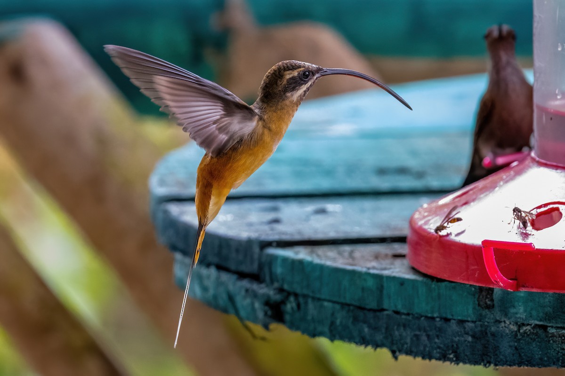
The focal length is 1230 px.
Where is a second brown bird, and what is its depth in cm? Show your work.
Location: (501, 106)
Edge pixels: (492, 172), (510, 28)
Size in the image = √((510 - 492)² + (172 - 28)²) = 145 px
Actual size ≈ 6.5 cm
Distance from the camera = focal length · actual size / size in the image = 1230 · 6.5 / 145 = 55.1 cm
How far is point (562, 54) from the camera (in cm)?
48.1
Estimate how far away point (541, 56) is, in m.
0.489
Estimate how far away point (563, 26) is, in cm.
47.5
